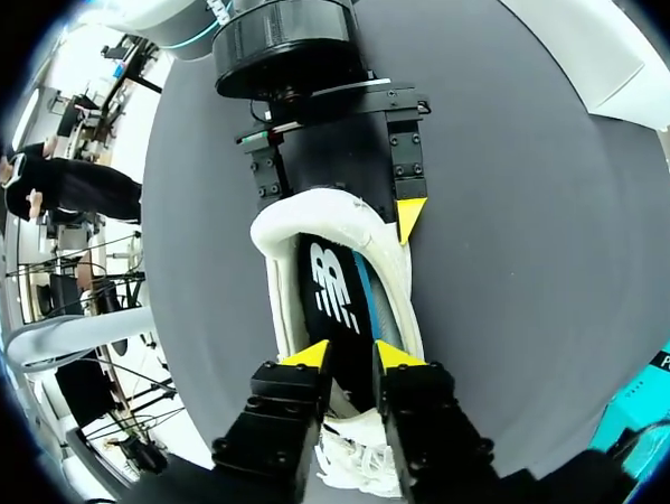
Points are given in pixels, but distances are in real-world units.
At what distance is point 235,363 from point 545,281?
1.112ft

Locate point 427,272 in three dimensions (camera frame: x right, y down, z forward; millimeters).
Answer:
(75, 17, 181)

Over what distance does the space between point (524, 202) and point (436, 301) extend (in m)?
0.120

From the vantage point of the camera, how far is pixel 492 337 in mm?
162

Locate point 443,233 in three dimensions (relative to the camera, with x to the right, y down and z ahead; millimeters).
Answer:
(88, -15, 177)

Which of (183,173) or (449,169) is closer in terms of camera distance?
(449,169)

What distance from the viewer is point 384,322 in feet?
0.373

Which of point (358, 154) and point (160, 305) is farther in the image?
point (160, 305)

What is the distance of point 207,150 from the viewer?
10.00 inches

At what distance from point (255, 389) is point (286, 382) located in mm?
14

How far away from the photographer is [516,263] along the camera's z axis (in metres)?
0.157

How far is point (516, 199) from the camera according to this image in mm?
156

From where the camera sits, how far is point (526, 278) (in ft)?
0.503

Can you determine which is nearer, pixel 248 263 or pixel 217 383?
pixel 248 263

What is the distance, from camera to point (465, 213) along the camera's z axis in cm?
17.1

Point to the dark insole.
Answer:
[335,288]

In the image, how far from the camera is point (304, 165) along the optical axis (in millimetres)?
212

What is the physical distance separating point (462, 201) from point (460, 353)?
0.433 feet
